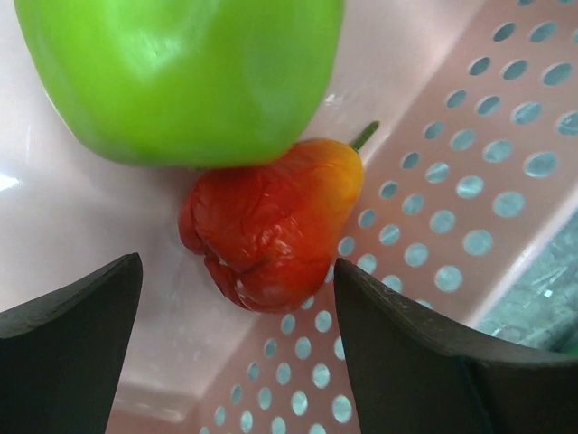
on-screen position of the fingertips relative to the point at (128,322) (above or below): above
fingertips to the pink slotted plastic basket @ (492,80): 119 mm
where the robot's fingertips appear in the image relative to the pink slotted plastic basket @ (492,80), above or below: below
